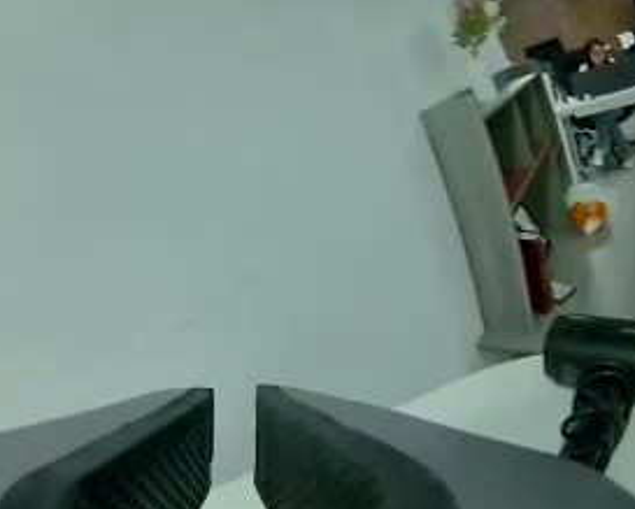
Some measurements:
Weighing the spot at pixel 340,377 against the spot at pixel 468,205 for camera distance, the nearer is the spot at pixel 340,377.
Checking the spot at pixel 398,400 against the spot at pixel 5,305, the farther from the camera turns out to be the spot at pixel 398,400.
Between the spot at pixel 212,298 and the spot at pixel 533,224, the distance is 121 centimetres.
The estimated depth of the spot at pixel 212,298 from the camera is 44 centimetres.
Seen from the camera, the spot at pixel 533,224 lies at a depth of 122 centimetres.
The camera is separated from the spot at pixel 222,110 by 46 centimetres.
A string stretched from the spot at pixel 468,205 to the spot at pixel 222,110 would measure 64 centimetres.
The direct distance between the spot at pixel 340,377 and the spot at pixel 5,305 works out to 50 centimetres.
